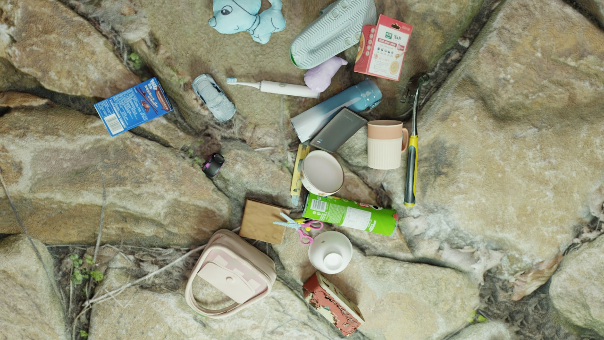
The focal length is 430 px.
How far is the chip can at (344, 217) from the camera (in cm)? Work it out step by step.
Edge pixels: (305, 204), (397, 224)
Actual span across the line of sight ≈ 23.5 cm
Apparent span = √((397 − 305)² + (224 − 204)²) = 94 px
Distance = focal length × actual span ÷ apparent span = 430 × 23.5 ÷ 94 = 107.5 cm
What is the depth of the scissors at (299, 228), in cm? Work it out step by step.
Edge pixels: (275, 221), (310, 244)
Actual span across the line of sight ≈ 10.5 cm
Apparent span = √((310 − 275)² + (244 − 221)²) = 42 px
Distance = focal length × actual span ÷ apparent span = 430 × 10.5 ÷ 42 = 107.5 cm
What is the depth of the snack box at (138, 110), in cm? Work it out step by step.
Edge pixels: (102, 121), (164, 92)
Actual span across the line of sight ≈ 15.9 cm
Apparent span = √((164 − 102)² + (121 − 92)²) = 68 px
Distance = focal length × actual span ÷ apparent span = 430 × 15.9 ÷ 68 = 100.5 cm
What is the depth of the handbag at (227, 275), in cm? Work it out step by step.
Edge pixels: (249, 242), (203, 315)
Actual span across the line of sight ≈ 22.0 cm
Apparent span = √((249 − 203)² + (315 − 242)²) = 86 px
Distance = focal length × actual span ÷ apparent span = 430 × 22.0 ÷ 86 = 110.0 cm
